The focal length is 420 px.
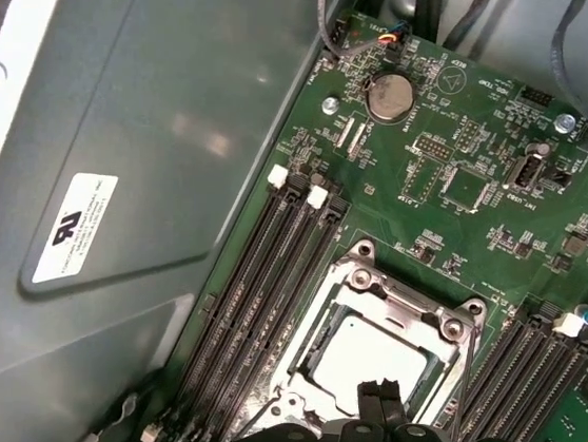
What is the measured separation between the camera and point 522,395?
181 millimetres

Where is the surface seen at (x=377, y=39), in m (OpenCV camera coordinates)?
(0.034, -0.074, 0.173)

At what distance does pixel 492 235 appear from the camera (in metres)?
0.184

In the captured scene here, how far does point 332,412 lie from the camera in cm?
19.4

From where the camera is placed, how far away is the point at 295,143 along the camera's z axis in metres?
0.202

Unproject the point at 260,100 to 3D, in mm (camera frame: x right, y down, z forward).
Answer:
(-14, -49, 172)

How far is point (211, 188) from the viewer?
169mm

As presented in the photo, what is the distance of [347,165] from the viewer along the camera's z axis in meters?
0.197

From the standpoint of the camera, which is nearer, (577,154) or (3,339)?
(3,339)

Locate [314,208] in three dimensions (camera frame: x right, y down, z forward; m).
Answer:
(0.009, -0.006, 0.188)

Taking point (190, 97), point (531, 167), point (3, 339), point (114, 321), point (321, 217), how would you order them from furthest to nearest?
point (321, 217) > point (531, 167) > point (114, 321) > point (190, 97) > point (3, 339)

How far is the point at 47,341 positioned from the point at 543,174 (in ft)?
0.634

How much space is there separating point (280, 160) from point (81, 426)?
14.7 cm

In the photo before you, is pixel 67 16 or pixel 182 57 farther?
pixel 182 57

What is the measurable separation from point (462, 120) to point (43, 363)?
184 millimetres

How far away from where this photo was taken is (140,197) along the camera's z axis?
0.125m

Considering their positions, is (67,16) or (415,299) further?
(415,299)

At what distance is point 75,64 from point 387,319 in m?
0.155

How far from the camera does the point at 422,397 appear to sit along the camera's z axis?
0.190 m

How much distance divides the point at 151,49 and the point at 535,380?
0.194 metres

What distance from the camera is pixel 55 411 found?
5.69 inches

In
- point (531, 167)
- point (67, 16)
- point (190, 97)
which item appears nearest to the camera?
point (67, 16)

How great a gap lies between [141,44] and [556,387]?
0.205 m
